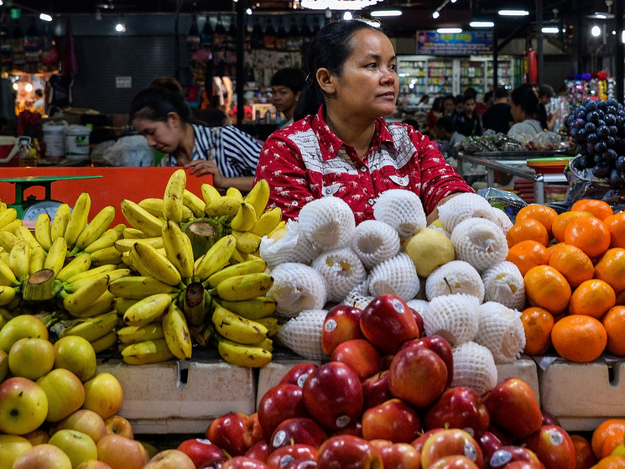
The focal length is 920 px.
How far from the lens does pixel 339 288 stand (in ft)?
7.85

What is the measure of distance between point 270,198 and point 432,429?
4.46 feet

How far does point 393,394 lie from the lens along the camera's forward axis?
1960 mm

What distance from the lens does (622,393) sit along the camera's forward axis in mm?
2277

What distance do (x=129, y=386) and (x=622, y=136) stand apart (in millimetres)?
1810

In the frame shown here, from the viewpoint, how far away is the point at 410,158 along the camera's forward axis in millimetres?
3269

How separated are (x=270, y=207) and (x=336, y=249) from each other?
65 centimetres

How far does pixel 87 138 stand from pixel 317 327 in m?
6.77

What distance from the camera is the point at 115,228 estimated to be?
2892 mm

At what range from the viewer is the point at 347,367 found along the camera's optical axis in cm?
197

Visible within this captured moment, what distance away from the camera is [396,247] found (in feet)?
7.87

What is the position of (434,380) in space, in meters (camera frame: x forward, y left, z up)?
(1.89, -0.25, -0.30)

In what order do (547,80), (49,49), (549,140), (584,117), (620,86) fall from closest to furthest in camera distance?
(584,117), (549,140), (620,86), (49,49), (547,80)

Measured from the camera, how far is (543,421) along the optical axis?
6.61 ft

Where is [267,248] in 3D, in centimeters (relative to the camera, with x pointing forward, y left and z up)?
(244, 11, -4)

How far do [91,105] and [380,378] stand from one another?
2283 cm

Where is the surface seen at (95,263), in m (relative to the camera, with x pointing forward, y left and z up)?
(2.75, 0.61, -0.08)

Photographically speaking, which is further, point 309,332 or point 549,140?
point 549,140

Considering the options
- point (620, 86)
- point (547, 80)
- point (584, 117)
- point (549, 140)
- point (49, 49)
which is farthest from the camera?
point (547, 80)

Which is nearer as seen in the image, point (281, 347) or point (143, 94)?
point (281, 347)

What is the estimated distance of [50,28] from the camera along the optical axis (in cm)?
2301

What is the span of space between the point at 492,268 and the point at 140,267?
0.90m

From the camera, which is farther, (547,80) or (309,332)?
(547,80)
